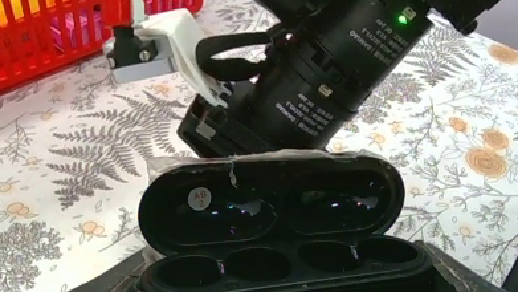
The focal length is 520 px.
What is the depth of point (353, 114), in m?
0.298
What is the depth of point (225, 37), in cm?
28.6
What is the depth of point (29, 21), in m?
0.449
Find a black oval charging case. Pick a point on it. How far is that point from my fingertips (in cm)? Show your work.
Where the fingertips would meet: pixel (296, 253), depth ≈ 14.9 cm
Black oval charging case: pixel (280, 278), depth ≈ 11.3 cm
Forward = object depth - fingertip depth = 11.3 - 14.9 = -3.6 cm
Right of the fingertips ≈ -0.3 cm
Down from the fingertips ≈ 0.1 cm
Distance = √(forward² + right² + down²) = √((-3.6)² + (-0.3)² + 0.1²) = 3.6 cm
